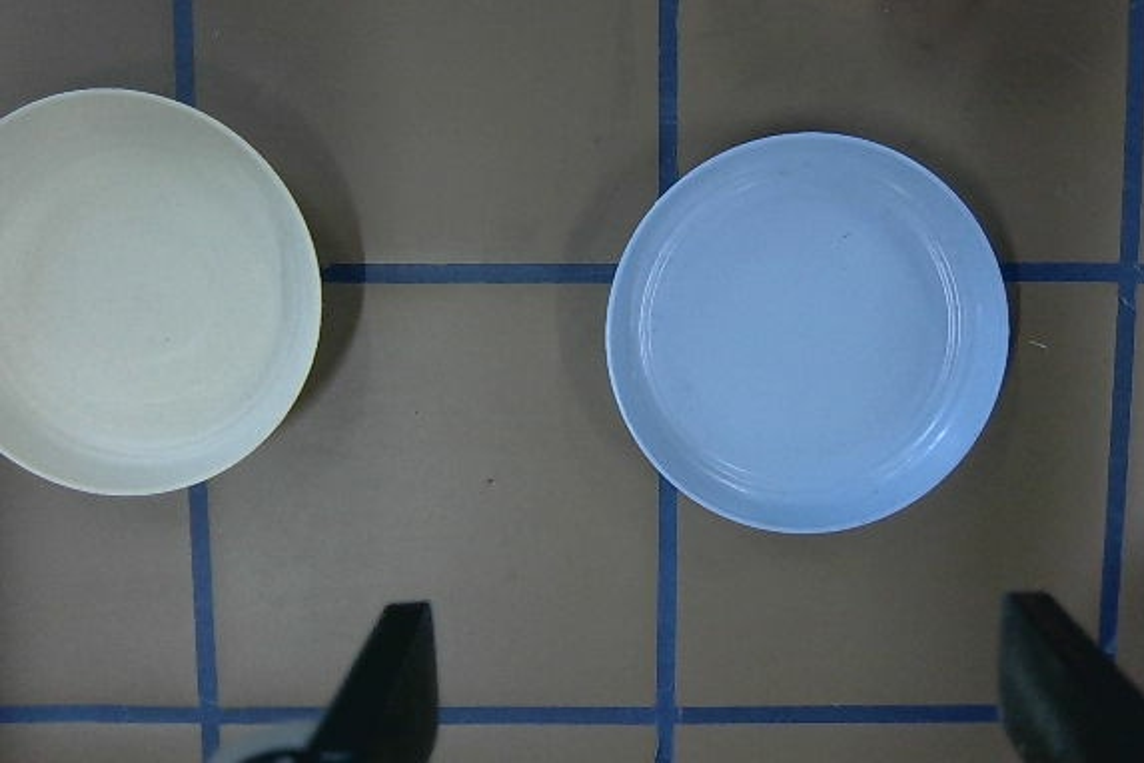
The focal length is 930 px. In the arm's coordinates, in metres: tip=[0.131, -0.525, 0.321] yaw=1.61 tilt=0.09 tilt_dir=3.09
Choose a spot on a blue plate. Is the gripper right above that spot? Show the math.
Blue plate: at (807, 330)
Spot straight below the gripper: (664, 380)
Gap right in the picture ≈ 0.075 m
Gap up in the picture ≈ 0.024 m
Picture right, in the arm's axes = (cos(yaw), sin(yaw)) = (cos(1.61), sin(1.61)) = (-0.039, 0.999)
Picture up, in the arm's axes = (-sin(yaw), cos(yaw)) = (-0.999, -0.039)
Move = gap right × picture right + gap up × picture up = 0.075 × (-0.039, 0.999) + 0.024 × (-0.999, -0.039) = (-0.027, 0.074) m
New position = tip + move = (0.131, -0.525) + (-0.027, 0.074) = (0.104, -0.451) m
Length of the move = √((-0.027)² + 0.074²) = 0.079 m
Lined up (within 0.02 m)? 0.079 ≥ 0.02, so no
